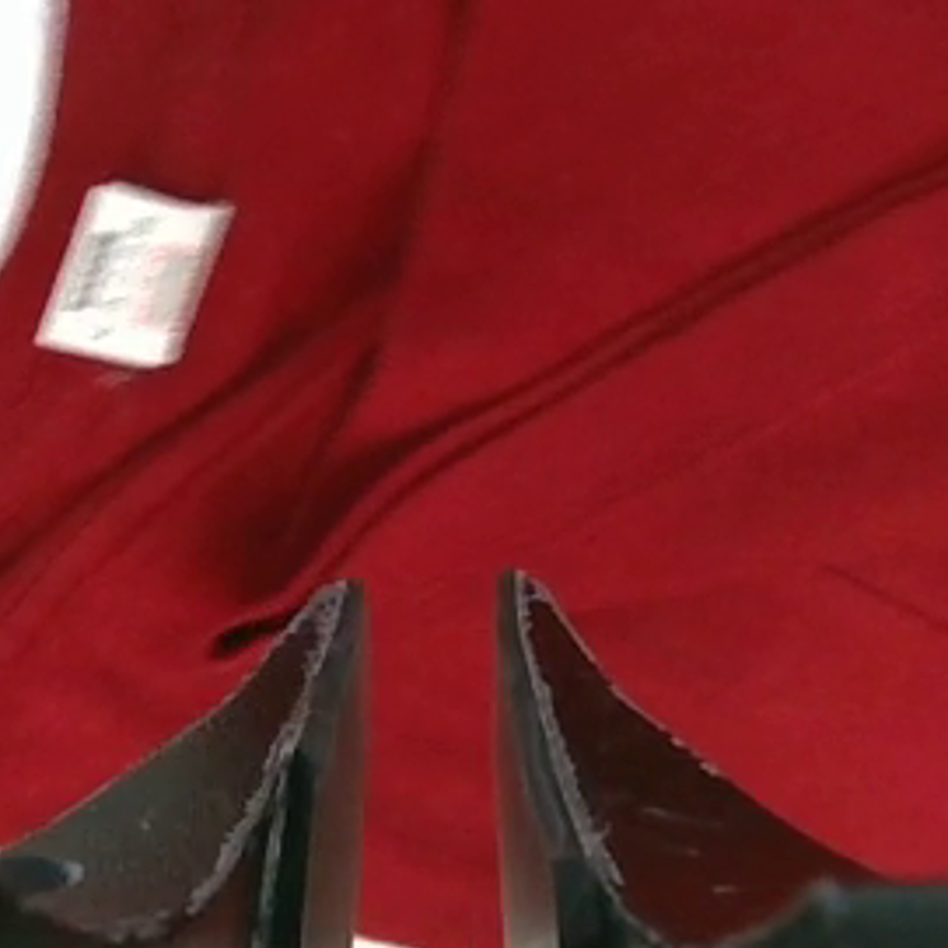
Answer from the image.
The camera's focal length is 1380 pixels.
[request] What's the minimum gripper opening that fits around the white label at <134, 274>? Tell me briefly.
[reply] Looks like 2.0 cm.
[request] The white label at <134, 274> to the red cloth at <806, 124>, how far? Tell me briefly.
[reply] Just about 10.5 cm.
